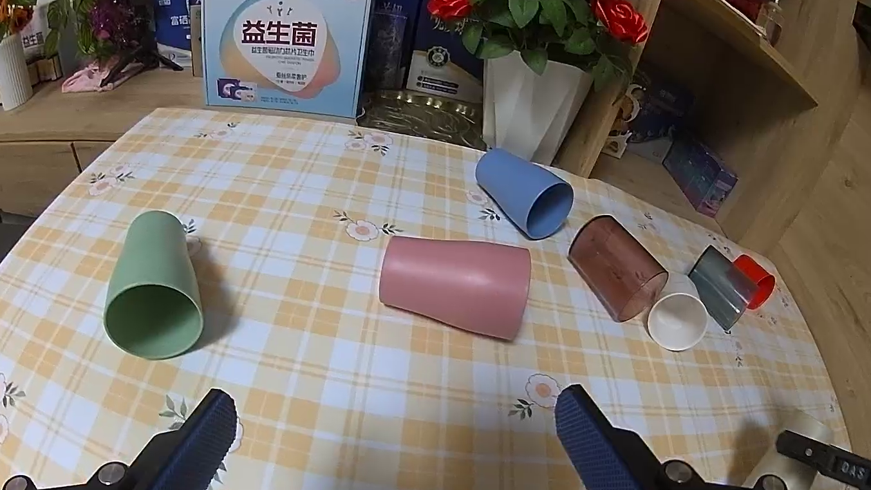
1. If the green cup at (154, 311) were packed so it is in the same image column as the pink cup at (472, 285), would that mean pushing it left?
No.
2. If I want to set a napkin beside the white cup at (676, 323) on the side away from the green cup at (154, 311), which side of the white cup at (676, 323) is that in the image, right or left?
Right.
3. Which direction, as seen by the camera, would carry the white cup at (676, 323) away from the pink cup at (472, 285) rather than toward it: left or right?
Right.
